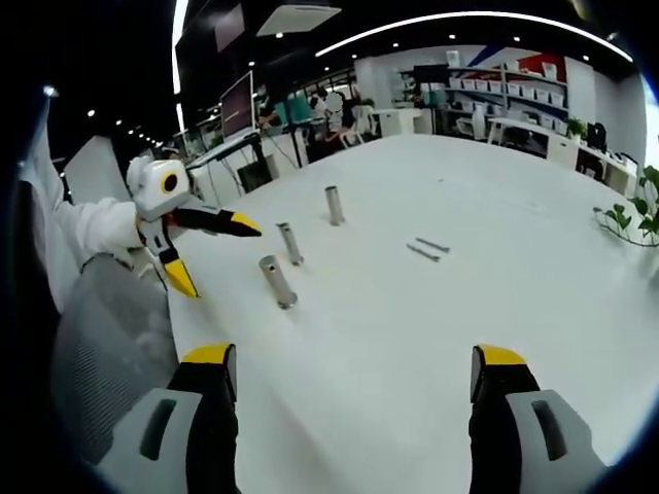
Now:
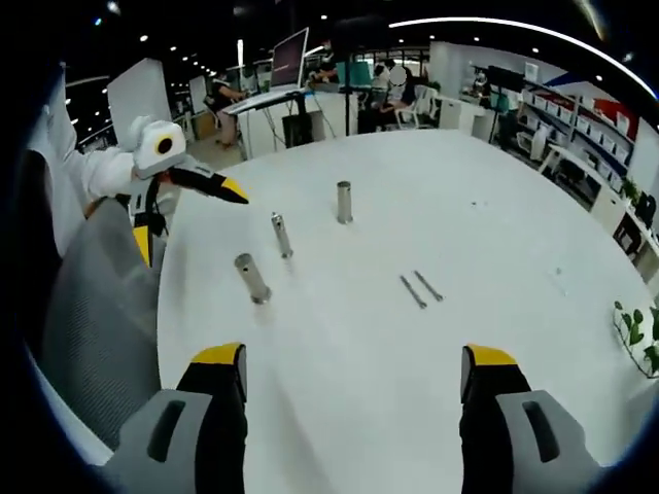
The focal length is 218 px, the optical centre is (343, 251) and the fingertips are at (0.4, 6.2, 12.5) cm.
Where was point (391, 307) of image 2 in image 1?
[410, 269]
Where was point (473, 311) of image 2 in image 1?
[478, 251]
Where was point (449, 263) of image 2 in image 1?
[442, 225]
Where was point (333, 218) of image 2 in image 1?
[327, 224]
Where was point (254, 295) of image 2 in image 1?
[281, 301]
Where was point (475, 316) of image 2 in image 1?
[481, 254]
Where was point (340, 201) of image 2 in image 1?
[330, 205]
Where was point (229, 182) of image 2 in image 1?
[238, 216]
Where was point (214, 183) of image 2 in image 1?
[222, 220]
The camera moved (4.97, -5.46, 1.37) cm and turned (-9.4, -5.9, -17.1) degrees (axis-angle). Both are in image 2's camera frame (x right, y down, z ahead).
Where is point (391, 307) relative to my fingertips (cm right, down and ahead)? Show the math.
In image 1: (410, 269)
Lens distortion: small
Corrected for the turn = (410, 269) rotated by (9.4, 5.9, 17.1) degrees = (431, 257)
Shift in y = 257 - 307 = -50 px
Pixels from centre = 257 - 251 = 6 px
Depth = (focal length * move down - pixels from centre * move ahead) / shift = (218 * (-5.46) - 6 * 1.37) / (-50) = (-1190.28 - 8.22) / (-50) = -1198.5 / (-50) = 24.0 cm
Right of the camera: about 5.6 cm
Down from the camera: about 6.4 cm
Offset = (right, down, depth) - fingertips = (5.6, 6.4, 24.0) - (0.4, 6.2, 12.5) = (5.2, 0.2, 11.5) cm
Is that point where the fingertips would close? no
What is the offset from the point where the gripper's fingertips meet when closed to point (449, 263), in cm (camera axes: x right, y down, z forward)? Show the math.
In image 1: (442, 225)
Lens distortion: small
Corrected for the turn = (442, 225) rotated by (9.4, 5.9, 17.1) degrees = (482, 222)
Shift in y = 222 - 263 = -41 px
Pixels from centre = 222 - 251 = -29 px
Depth = (focal length * move down - pixels from centre * move ahead) / shift = (218 * (-5.46) - (-29) * 1.37) / (-41) = (-1190.28 - (-39.73)) / (-41) = -1150.55 / (-41) = 28.1 cm
Right of the camera: about 14.9 cm
Down from the camera: about 1.8 cm
Offset = (right, down, depth) - fingertips = (14.9, 1.8, 28.1) - (0.4, 6.2, 12.5) = (14.5, -4.4, 15.6) cm
Is that point where the fingertips would close? no
